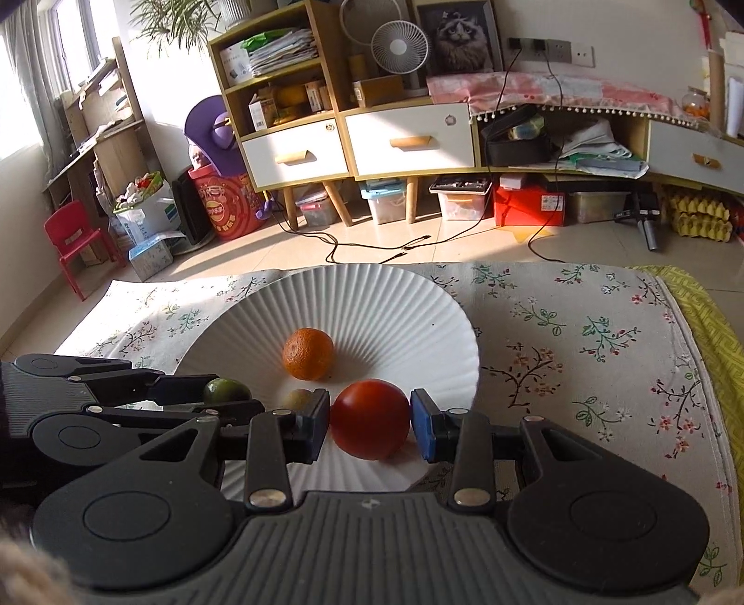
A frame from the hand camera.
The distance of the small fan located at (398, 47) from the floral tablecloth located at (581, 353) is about 41 in.
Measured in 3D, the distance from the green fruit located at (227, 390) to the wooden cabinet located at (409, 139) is 36 in.
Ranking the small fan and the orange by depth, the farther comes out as the small fan.
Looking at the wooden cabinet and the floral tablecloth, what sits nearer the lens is the floral tablecloth.
